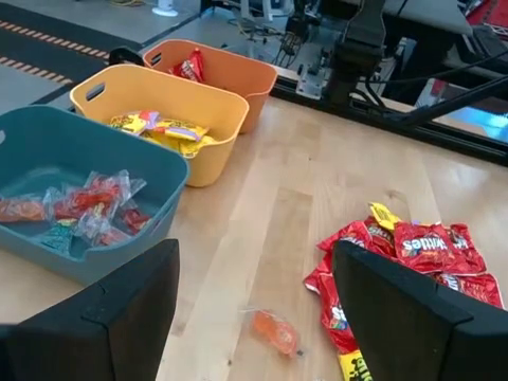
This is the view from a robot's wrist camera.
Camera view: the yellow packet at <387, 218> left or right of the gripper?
For the yellow packet at <387, 218>, it's right.
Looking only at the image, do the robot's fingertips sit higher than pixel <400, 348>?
Yes.
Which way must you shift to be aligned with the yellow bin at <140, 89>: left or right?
From what I can see, left.
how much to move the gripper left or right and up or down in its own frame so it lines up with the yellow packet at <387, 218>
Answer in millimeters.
The gripper should go 176 mm to the right and 112 mm down.
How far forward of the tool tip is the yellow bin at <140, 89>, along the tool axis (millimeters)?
423 mm along the approach axis.
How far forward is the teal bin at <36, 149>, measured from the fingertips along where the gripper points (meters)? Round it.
0.28 m ahead.
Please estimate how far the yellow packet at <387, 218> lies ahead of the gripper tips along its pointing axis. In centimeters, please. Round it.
That'd be 28 cm.
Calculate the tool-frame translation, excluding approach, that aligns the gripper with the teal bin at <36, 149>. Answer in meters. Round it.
To center the teal bin at <36, 149> on the tool axis, the gripper moves 0.23 m to the left and 0.03 m down.
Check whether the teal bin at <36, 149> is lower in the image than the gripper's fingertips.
No.
